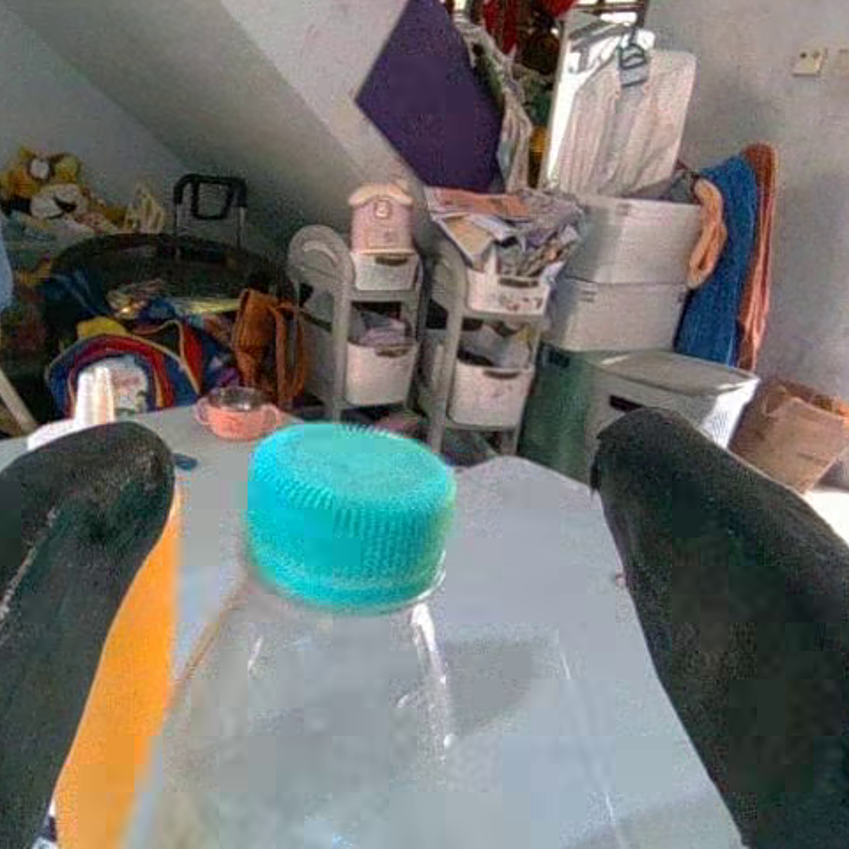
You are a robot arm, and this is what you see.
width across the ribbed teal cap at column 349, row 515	3cm
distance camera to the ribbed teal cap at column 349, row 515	9cm
